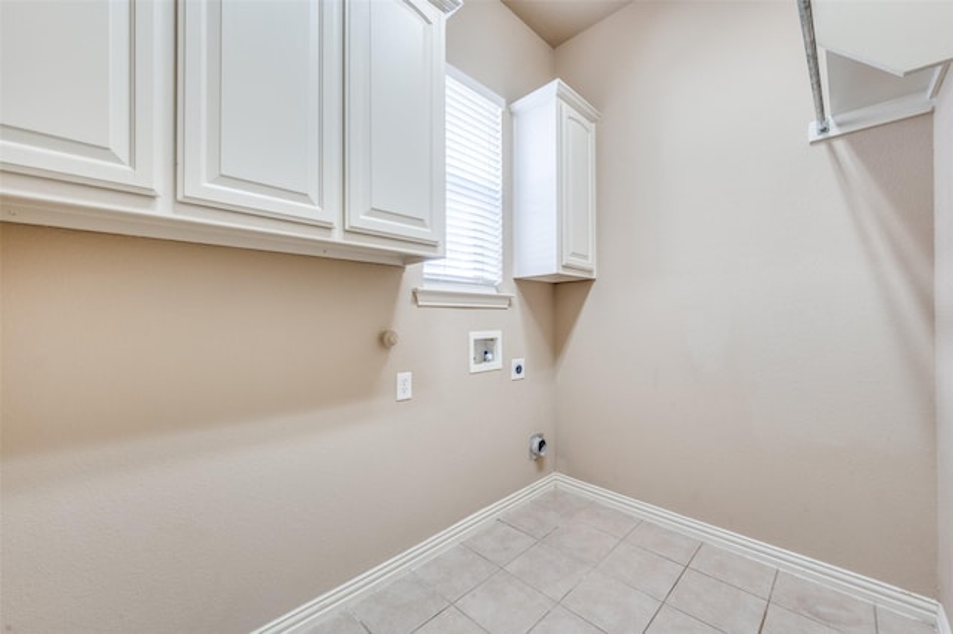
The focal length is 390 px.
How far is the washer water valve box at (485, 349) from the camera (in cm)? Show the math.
Edges: (484, 330), (484, 371)
Actual span ≈ 23.2 cm
Span in the image = 371 − 330 = 41 px
Distance = focal length × actual span / span in the image = 390 × 23.2 / 41 = 220.7 cm
